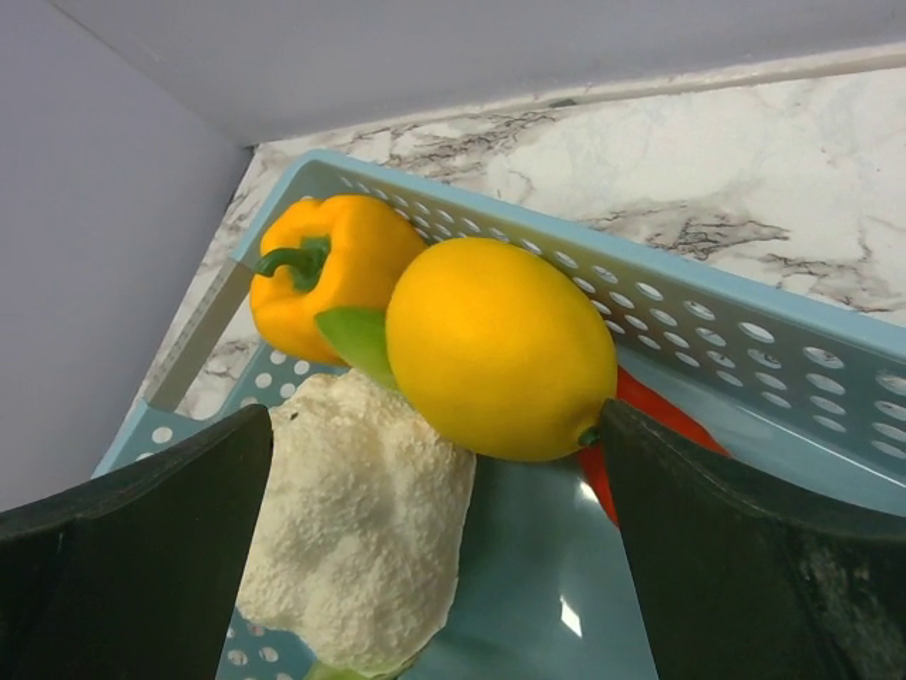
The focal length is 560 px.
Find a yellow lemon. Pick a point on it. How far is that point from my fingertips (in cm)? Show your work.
Where the fingertips would meet: pixel (434, 416), depth ≈ 14.9 cm
Yellow lemon: pixel (501, 353), depth ≈ 14.0 cm
Forward = object depth - fingertip depth = 14.0 - 14.9 = -0.9 cm
Right of the fingertips ≈ 1.7 cm
Down from the fingertips ≈ -1.7 cm
Total distance = sqrt(forward^2 + right^2 + down^2) = sqrt((-0.9)^2 + 1.7^2 + (-1.7)^2) = 2.6 cm
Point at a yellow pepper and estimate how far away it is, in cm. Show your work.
Location: (337, 251)
Edge pixels: (275, 348), (372, 198)
Size in pixels = sqrt((372 - 275)^2 + (348 - 198)^2) = 179 px
Actual size ≈ 7.6 cm
Distance from the camera = focal length * actual size / size in pixels = 560 * 7.6 / 179 = 23.8 cm
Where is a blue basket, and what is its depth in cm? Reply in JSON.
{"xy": [794, 378], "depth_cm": 14.0}
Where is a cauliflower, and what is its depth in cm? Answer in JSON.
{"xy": [354, 553], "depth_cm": 16.9}
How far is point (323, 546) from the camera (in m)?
0.172
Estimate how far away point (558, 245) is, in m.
0.163
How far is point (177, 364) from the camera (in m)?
0.260
